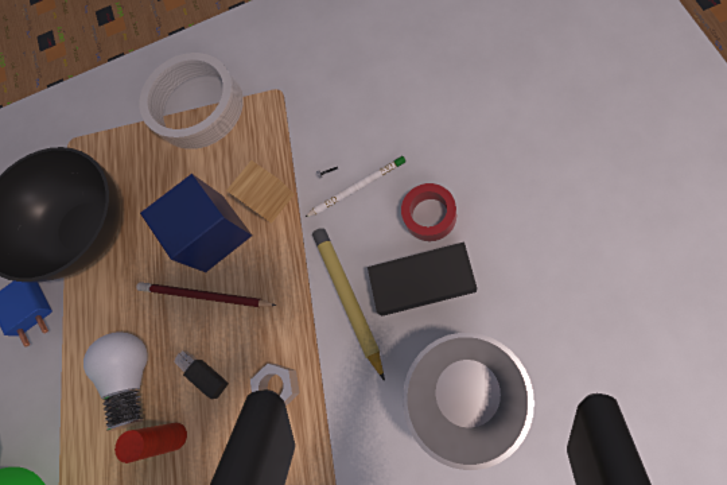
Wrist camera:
Measure the sideways offset of the plug at (201, 375) from the jaws. Reply in plain English.
The lateral shift required before the jaws line up with the plug at (201, 375) is 18.7 cm left.
Does the end effector have to travel left to line up with the nut? (yes/no)
yes
Sideways move to line up with the block at (422, 279), please. Reply in plain English.
Lining my fingers up with the block at (422, 279) takes a sideways move of 0.7 cm left.
Is the cylinder positioned to the left or right of the gripper in this frame? Reply in plain English.
Relative to the gripper, the cylinder is on the left.
